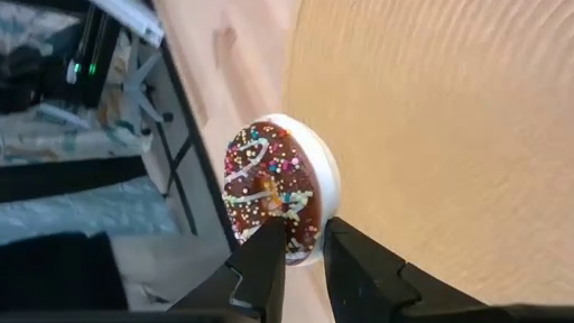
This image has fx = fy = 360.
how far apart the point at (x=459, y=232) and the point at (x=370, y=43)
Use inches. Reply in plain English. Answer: The point at (x=370, y=43) lies at a distance from the point at (x=459, y=232) of about 4.2 inches.
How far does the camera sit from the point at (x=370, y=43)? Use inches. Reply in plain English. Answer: The point at (x=370, y=43) lies at roughly 7.9 inches from the camera.
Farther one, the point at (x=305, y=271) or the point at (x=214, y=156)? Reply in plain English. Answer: Depth comparison of the point at (x=305, y=271) and the point at (x=214, y=156): the farther is the point at (x=214, y=156).
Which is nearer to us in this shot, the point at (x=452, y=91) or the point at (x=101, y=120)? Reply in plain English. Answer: Between the point at (x=452, y=91) and the point at (x=101, y=120), the one that comes first in depth is the point at (x=452, y=91).
